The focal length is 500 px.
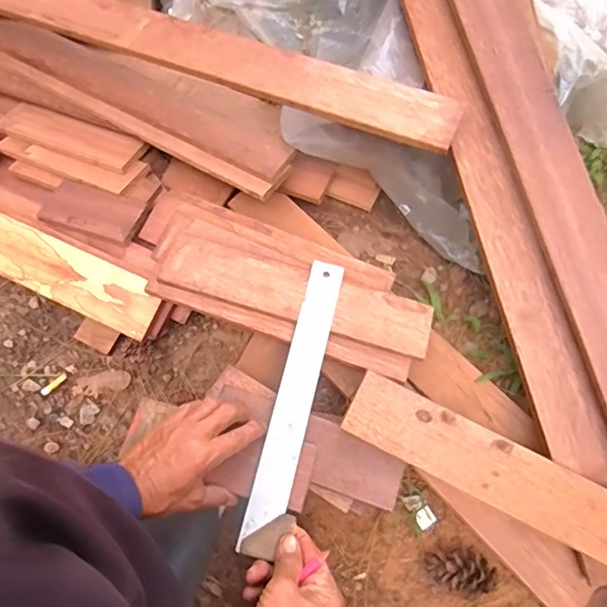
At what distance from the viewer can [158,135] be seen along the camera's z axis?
2.109 ft

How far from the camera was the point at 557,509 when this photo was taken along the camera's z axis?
0.480 meters

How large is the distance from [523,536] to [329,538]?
7.90 inches

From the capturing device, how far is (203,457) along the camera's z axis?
0.443m

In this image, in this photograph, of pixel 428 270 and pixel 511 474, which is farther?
pixel 428 270

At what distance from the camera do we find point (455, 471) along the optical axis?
0.488 metres

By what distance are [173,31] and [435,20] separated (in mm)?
294

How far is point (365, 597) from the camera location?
1.667ft

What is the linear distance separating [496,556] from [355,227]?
0.422 metres

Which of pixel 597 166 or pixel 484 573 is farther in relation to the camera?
pixel 597 166

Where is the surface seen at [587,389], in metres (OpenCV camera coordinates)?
(0.283, 0.086, 0.503)

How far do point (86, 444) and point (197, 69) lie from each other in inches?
17.27

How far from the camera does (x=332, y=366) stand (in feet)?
1.933

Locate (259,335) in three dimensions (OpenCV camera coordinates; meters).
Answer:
(-0.054, 0.040, 0.616)

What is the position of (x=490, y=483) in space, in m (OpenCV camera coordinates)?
(0.180, 0.173, 0.485)

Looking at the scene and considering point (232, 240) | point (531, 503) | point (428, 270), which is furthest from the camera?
point (428, 270)

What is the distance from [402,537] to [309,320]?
250 millimetres

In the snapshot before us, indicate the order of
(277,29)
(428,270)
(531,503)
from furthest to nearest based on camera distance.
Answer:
(277,29) > (428,270) > (531,503)

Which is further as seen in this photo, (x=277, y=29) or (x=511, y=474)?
(x=277, y=29)

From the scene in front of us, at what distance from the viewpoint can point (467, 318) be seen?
0.610m

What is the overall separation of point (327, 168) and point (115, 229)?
28.6 centimetres

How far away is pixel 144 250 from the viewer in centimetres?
60.9

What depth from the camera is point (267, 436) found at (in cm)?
49.6
